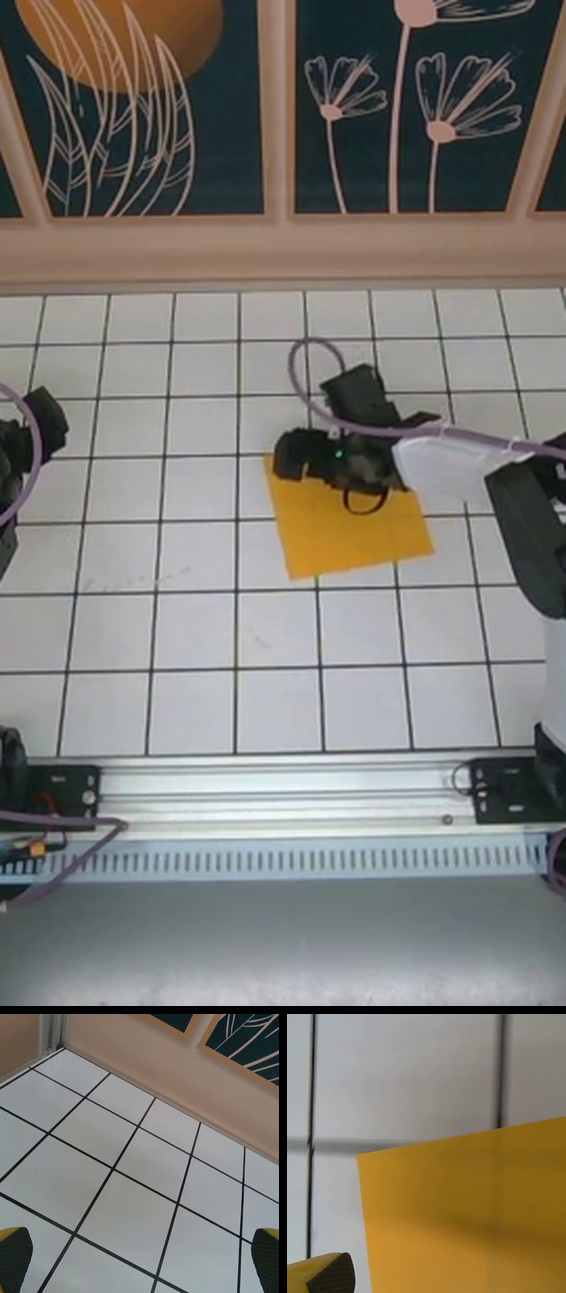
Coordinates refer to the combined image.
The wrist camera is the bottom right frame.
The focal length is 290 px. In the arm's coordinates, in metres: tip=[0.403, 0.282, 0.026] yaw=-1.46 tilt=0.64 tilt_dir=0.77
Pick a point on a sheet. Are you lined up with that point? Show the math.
Sheet: pixel (542, 1214)
Going straight down, the gripper lands at: (492, 1253)
Gap right in the image ≈ 0.019 m
Gap up in the image ≈ 0.015 m
Image right, in the arm's axes = (cos(yaw), sin(yaw)) = (cos(-1.46), sin(-1.46)) = (0.111, -0.994)
Image up, in the arm's axes = (-sin(yaw), cos(yaw)) = (0.994, 0.111)
Move = gap right · image right + gap up · image up = 0.019 · (0.111, -0.994) + 0.015 · (0.994, 0.111) = (0.017, -0.017) m
Target = tip + move = (0.403, 0.282) + (0.017, -0.017) = (0.420, 0.265) m
Distance to move = √(0.017² + (-0.017)²) = 0.024 m
Lined up (within 0.02 m)? 0.024 ≥ 0.02, so no
